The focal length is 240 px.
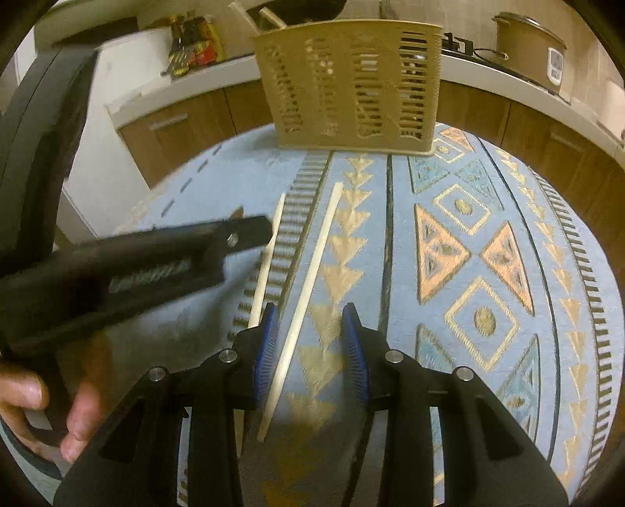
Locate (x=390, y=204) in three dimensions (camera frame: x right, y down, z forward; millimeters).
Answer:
(64, -40, 183)

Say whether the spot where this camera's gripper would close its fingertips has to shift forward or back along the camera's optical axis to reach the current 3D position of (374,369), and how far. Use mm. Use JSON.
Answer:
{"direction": "back", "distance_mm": 54}

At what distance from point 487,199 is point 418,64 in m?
0.14

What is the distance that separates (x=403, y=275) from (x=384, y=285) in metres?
0.01

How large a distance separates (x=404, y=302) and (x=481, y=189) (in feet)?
0.48

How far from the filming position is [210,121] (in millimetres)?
454

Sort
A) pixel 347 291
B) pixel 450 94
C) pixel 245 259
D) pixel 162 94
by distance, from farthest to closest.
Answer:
pixel 162 94 > pixel 450 94 > pixel 245 259 > pixel 347 291

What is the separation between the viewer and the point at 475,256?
0.463 ft

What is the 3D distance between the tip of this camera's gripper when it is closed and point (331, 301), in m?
0.02

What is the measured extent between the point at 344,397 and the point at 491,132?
0.54 meters

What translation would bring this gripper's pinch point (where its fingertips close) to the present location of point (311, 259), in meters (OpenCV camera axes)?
(0.000, -0.033, 0.032)

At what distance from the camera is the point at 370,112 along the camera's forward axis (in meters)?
0.20

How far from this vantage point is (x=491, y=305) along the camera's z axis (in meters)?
0.12

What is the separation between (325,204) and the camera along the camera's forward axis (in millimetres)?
193

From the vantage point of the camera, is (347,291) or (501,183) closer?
(347,291)

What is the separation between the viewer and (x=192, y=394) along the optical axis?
0.06 metres

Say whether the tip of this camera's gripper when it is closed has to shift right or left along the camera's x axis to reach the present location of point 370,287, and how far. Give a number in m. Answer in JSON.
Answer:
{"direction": "right", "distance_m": 0.035}

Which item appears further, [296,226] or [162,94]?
[162,94]

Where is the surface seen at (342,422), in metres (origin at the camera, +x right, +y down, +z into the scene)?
(0.015, 0.083, 0.097)

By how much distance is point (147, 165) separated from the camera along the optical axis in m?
0.57

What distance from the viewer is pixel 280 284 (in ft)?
0.50

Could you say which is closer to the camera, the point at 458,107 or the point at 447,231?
the point at 447,231

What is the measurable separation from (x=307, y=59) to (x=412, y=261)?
0.658 feet

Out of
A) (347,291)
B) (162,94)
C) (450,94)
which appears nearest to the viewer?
(347,291)

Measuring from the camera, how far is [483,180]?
188 mm

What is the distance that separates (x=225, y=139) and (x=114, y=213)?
0.41m

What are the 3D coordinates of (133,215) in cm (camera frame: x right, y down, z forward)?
(-22.9, -4.9, 24.5)
